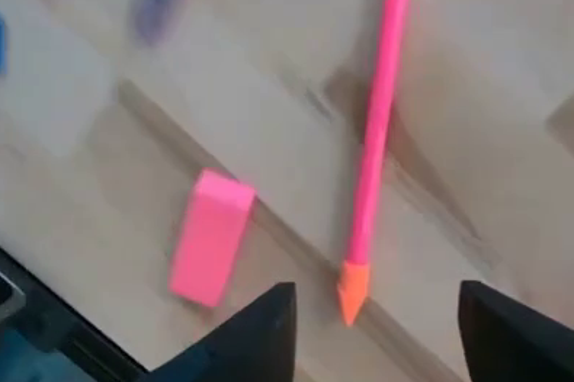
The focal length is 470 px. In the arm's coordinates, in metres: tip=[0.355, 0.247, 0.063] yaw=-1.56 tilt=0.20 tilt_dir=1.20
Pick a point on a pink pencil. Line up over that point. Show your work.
Pink pencil: at (356, 265)
Going straight down, the gripper lands at: (401, 221)
Error right in the image ~ -0.015 m
Error up in the image ~ -0.016 m
Image right, in the arm's axes = (cos(yaw), sin(yaw)) = (cos(-1.56), sin(-1.56)) = (0.011, -1.000)
Image up, in the arm's axes = (-sin(yaw), cos(yaw)) = (1.000, 0.011)
Move = error right * image right + error up * image up = -0.015 * (0.011, -1.000) + (-0.016) * (1.000, 0.011) = (-0.016, 0.015) m
Target = tip + move = (0.355, 0.247) + (-0.016, 0.015) = (0.339, 0.262) m
Distance to move = sqrt((-0.016)**2 + 0.015**2) = 0.022 m
Lined up before moving (within 0.02 m)? 0.022 >= 0.02, so no
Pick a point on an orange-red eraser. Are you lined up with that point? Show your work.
Orange-red eraser: at (221, 204)
Going straight down, the gripper lands at: (401, 221)
Error right in the image ~ -0.066 m
Error up in the image ~ 0.005 m
Image right, in the arm's axes = (cos(yaw), sin(yaw)) = (cos(-1.56), sin(-1.56)) = (0.011, -1.000)
Image up, in the arm's axes = (-sin(yaw), cos(yaw)) = (1.000, 0.011)
Move = error right * image right + error up * image up = -0.066 * (0.011, -1.000) + 0.005 * (1.000, 0.011) = (0.004, 0.066) m
Target = tip + move = (0.355, 0.247) + (0.004, 0.066) = (0.359, 0.313) m
Distance to move = sqrt(0.004**2 + 0.066**2) = 0.066 m
Lined up (within 0.02 m)? 0.066 >= 0.02, so no
